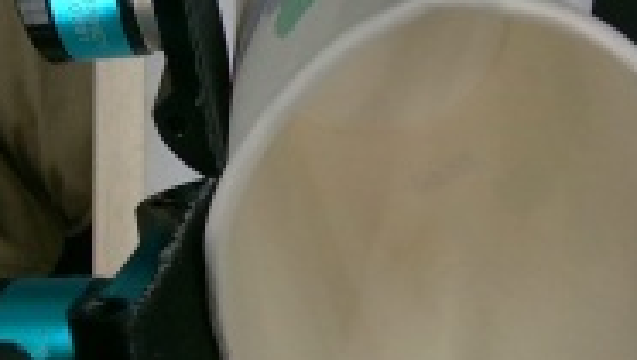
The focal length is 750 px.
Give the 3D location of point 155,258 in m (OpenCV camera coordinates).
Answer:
(-0.017, 0.009, 0.081)

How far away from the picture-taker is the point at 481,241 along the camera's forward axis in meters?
0.119

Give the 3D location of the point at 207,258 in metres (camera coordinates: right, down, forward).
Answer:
(-0.012, 0.009, 0.084)

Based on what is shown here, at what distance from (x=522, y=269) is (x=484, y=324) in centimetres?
1.0

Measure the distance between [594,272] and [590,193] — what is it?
0.036ft

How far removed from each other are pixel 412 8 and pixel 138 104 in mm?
152

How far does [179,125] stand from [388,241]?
0.038 meters

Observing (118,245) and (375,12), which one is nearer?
(375,12)

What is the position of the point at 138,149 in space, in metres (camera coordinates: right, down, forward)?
(-0.049, -0.008, 0.212)

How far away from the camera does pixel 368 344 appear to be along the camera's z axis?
0.108m

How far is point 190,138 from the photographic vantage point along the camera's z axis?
4.50 inches

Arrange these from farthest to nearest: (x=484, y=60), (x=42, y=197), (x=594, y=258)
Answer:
(x=42, y=197) → (x=484, y=60) → (x=594, y=258)

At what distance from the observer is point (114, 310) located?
2.83 inches

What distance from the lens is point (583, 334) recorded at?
0.100 m

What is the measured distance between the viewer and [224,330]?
0.087 meters

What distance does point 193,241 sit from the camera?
0.278 ft

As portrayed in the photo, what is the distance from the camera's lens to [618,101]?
0.282ft

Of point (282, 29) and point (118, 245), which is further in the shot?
point (118, 245)

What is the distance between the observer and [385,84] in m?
0.147

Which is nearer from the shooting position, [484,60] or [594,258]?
[594,258]

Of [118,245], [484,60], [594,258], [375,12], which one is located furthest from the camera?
[118,245]

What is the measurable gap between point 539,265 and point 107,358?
0.212 ft
